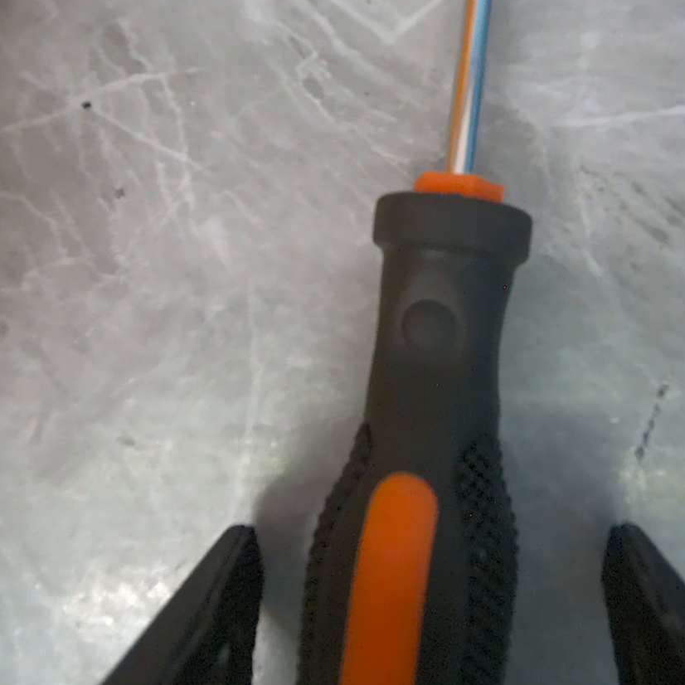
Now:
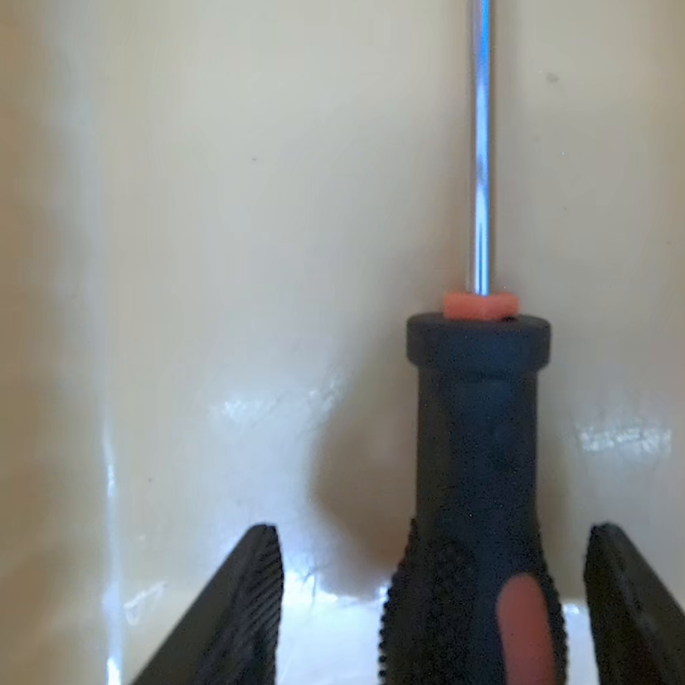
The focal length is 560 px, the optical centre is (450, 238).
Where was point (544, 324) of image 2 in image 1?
moved
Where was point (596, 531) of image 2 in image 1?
on the gripper
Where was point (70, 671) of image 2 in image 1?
out of view
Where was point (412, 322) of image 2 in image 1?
moved
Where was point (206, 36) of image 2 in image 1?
out of view
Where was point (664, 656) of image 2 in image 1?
on the gripper
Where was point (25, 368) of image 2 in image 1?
out of view
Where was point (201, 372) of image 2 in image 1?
out of view
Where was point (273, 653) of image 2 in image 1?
on the gripper
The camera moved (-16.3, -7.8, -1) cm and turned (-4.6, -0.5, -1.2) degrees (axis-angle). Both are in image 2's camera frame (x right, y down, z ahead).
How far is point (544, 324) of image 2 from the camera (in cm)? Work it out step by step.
Same point in image 1: it moved, so can't triangulate
Depth by eye ≈ 9.7 cm
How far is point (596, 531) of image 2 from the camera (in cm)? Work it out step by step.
Same point in image 1: it moves with the camera, so can't triangulate
Depth by eye ≈ 9.3 cm
